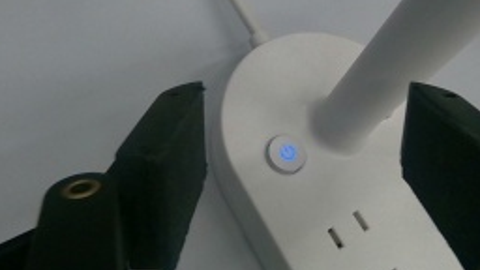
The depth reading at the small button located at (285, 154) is 159 mm.
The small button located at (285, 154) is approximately 15 mm in width.
